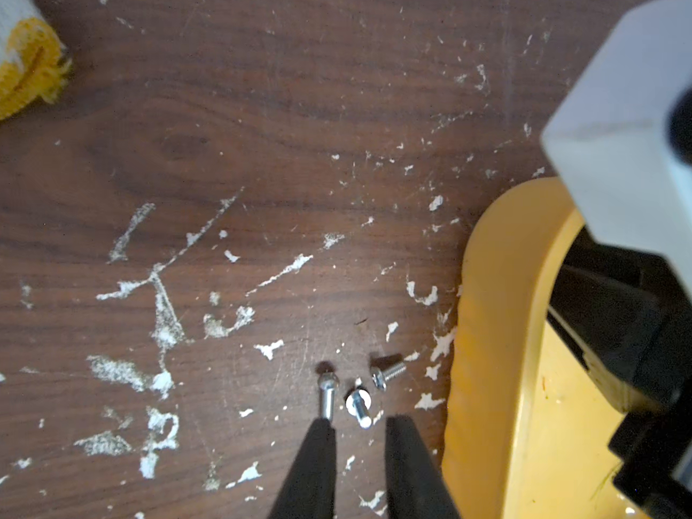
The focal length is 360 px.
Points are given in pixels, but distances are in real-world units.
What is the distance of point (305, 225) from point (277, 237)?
1.3cm

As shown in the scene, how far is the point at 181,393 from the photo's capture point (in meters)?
0.158

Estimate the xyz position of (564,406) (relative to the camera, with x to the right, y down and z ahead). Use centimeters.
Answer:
(12.2, 7.6, 20.3)

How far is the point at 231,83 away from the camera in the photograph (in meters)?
0.135

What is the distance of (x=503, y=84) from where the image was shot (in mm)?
159

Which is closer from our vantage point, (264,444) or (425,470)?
(425,470)

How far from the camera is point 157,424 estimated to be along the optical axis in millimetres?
159

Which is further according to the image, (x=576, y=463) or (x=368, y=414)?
(x=576, y=463)

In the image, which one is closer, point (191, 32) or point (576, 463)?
point (191, 32)

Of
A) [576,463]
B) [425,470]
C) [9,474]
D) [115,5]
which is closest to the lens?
[425,470]

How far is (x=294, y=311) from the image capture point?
16.1cm

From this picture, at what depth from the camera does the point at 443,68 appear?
5.96 inches

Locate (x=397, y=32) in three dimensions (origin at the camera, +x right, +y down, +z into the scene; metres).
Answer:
(0.022, -0.089, 0.144)

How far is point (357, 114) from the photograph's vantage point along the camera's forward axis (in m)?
0.148

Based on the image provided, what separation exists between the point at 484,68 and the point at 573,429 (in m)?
0.191

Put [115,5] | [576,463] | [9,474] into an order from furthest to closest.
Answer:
[576,463]
[9,474]
[115,5]

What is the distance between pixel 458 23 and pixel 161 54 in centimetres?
12.1

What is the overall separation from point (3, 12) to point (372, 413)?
197 millimetres

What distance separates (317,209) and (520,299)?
0.084 meters

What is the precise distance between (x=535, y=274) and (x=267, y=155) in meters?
0.106

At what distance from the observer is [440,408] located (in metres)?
0.189

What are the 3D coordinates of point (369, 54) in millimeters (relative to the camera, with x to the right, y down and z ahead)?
(10, -80, 144)

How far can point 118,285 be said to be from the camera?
0.470ft
